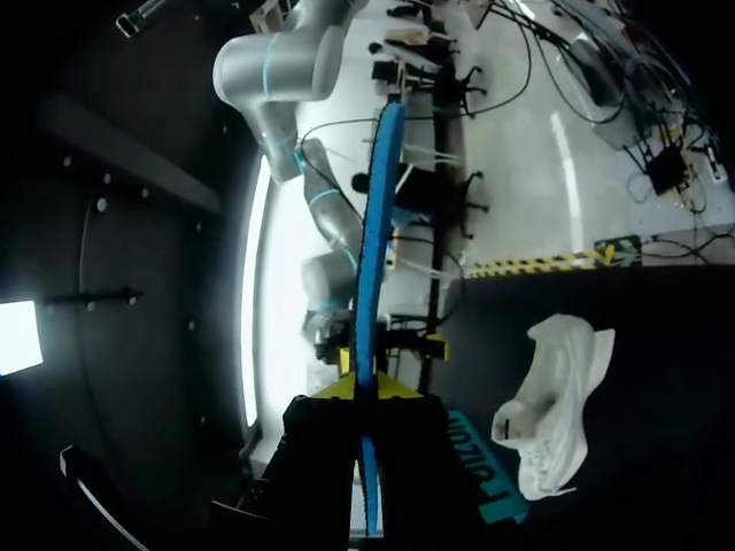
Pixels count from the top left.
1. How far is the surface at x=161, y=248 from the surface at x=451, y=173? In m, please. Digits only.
3.68
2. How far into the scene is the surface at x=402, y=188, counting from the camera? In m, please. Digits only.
2.01
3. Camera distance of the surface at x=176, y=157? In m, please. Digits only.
1.92
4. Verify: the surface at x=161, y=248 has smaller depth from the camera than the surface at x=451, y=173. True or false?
True
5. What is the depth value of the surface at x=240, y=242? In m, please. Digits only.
2.75
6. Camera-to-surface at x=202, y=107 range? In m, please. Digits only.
2.05
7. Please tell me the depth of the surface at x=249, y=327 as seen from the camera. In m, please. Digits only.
2.88
